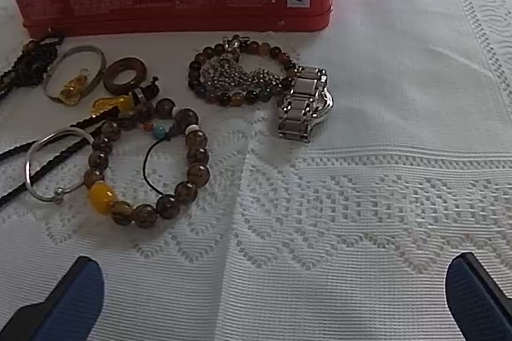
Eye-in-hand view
(1) Treating the picture as a map oriented with south at the top, which is further south: the yellow bead near (102,197) or the silver watch?
Solution: the silver watch
(2) Taking x as the pixel column, increasing rightward, which object would argmin over x return: the yellow bead near (102,197) or the silver watch?
Solution: the yellow bead
(3) Which is nearer the left edge of the frame, the silver watch or the yellow bead near (102,197)?
Solution: the yellow bead
